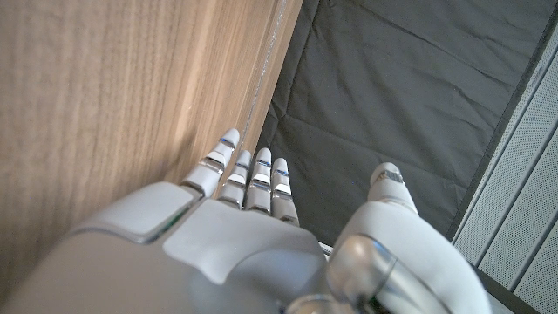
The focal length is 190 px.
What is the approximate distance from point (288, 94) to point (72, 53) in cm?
61.8

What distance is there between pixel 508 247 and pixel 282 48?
1.64 meters

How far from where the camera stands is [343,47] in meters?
0.64

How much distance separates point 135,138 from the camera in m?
0.12

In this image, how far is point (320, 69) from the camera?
64.9cm

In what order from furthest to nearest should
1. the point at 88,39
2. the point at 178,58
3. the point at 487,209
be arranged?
the point at 487,209 > the point at 178,58 > the point at 88,39

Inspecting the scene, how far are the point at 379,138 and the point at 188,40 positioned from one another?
683 millimetres

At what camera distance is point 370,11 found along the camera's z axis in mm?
628

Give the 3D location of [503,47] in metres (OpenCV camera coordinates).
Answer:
(0.746, -0.363, 0.654)

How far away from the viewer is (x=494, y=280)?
3.572 feet

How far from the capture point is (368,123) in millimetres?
677

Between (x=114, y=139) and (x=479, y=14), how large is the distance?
101.7cm

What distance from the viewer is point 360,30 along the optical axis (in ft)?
2.08

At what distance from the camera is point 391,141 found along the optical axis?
2.253 feet

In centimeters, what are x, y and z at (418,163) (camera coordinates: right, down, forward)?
(49.2, -0.1, 69.9)

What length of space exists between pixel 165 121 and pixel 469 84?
92.6cm

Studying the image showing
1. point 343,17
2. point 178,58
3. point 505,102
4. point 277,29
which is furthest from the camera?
point 505,102

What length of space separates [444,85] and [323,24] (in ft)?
1.50

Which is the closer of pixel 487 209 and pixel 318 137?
pixel 318 137

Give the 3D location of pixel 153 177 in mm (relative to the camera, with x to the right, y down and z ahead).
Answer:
(-103, 10, 155)

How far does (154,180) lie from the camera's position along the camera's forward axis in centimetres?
15.7

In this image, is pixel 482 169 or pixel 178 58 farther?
pixel 482 169

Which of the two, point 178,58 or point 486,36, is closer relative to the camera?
point 178,58
